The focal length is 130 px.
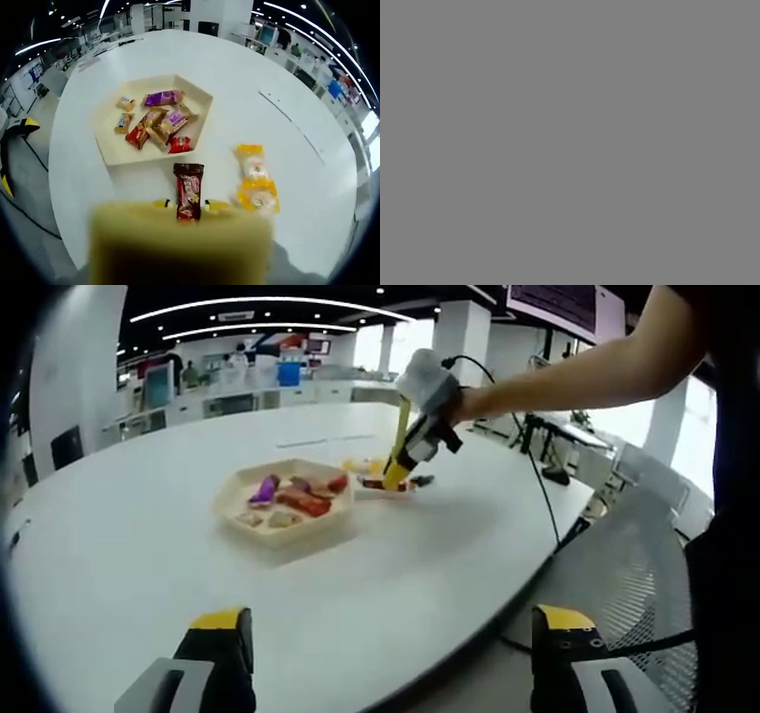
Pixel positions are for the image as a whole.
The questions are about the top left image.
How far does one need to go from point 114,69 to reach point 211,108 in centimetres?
41.8

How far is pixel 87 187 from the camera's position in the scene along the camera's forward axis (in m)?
0.14

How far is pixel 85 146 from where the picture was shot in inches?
7.11

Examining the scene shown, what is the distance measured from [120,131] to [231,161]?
0.18m

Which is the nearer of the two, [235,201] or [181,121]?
[235,201]

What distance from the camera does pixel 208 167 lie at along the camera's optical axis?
17.2cm

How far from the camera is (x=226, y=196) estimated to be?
0.15 metres

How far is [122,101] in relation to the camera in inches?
8.46

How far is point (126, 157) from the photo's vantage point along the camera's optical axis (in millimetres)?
169

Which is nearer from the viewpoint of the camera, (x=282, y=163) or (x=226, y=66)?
(x=282, y=163)

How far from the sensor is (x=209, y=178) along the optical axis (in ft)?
0.54

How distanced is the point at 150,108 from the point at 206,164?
0.13 m

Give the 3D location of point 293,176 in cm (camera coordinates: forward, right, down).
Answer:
(16.3, 19.1, 5.8)

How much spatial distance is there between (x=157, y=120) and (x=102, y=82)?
0.997ft

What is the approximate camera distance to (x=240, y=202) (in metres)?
0.15

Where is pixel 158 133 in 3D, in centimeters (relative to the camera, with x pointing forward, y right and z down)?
(17.4, -4.2, -1.8)

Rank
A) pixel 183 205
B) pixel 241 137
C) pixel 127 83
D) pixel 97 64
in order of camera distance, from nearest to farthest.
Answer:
pixel 183 205
pixel 241 137
pixel 127 83
pixel 97 64
